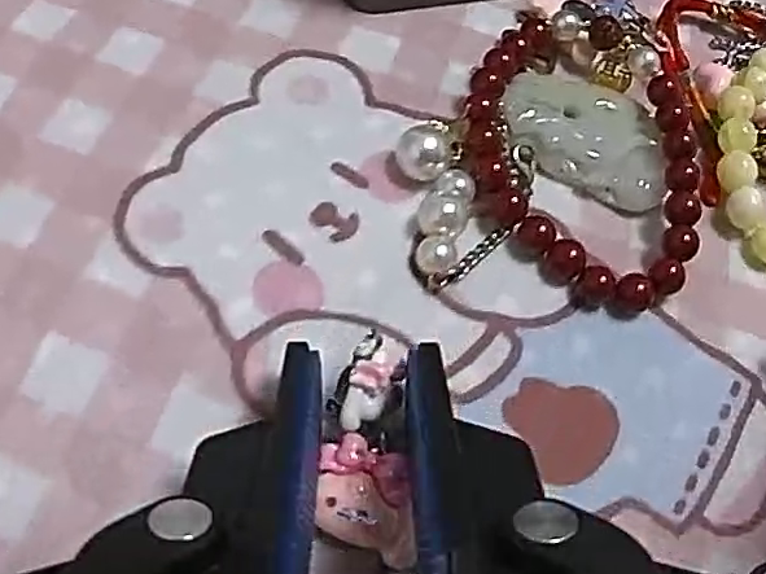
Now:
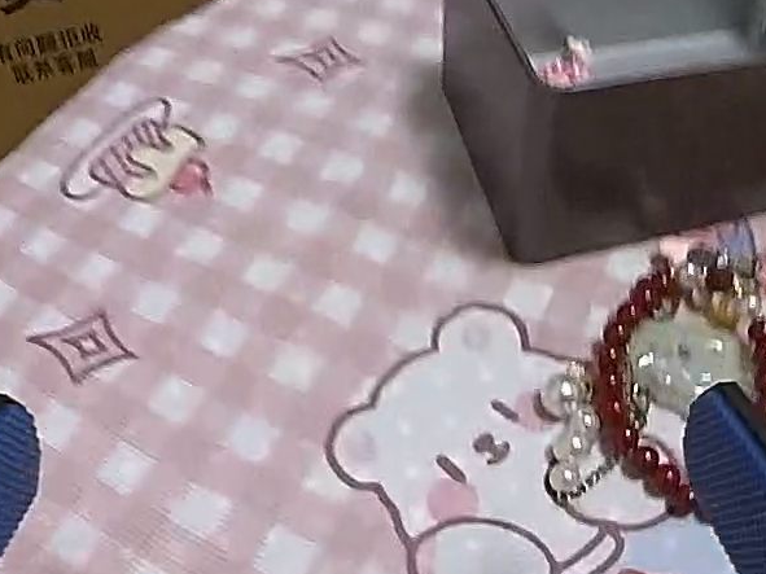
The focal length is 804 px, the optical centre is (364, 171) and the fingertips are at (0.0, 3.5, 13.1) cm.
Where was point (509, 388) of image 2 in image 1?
[353, 148]
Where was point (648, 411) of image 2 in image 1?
[533, 178]
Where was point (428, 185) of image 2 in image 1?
out of view
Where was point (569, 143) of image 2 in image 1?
out of view
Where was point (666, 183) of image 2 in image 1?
out of view
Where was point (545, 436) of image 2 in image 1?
[404, 206]
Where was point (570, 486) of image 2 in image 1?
[445, 267]
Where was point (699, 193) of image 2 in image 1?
out of view
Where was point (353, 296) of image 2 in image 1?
[149, 42]
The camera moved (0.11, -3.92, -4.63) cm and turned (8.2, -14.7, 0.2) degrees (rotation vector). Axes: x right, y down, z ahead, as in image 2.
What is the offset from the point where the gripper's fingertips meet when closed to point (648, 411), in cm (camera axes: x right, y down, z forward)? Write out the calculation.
Same point in image 1: (533, 178)
Lens distortion: too large to triangulate
Estimated depth ≈ 19.7 cm
Right of the camera ≈ 7.5 cm
Down from the camera ≈ 6.4 cm
From the fingertips = (right, down, depth) − fingertips = (7.5, 6.4, 19.7) − (0.0, 3.5, 13.1) = (7.5, 2.9, 6.6) cm
Between the fingers? no
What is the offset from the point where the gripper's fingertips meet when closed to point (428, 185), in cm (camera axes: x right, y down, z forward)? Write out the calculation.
Same point in image 1: out of view, so can't triangulate
Estimated depth ≈ 25.9 cm
Right of the camera = (x − centre x) × depth ÷ focal length = (428 − 364) × 25.9 ÷ 804 = 2.1 cm
Down from the camera = (y − centre y) × depth ÷ focal length = (185 − 171) × 25.9 ÷ 804 = 0.5 cm
From the fingertips = (right, down, depth) − fingertips = (2.1, 0.5, 25.9) − (0.0, 3.5, 13.1) = (2.1, -3.0, 12.8) cm
Between the fingers? no
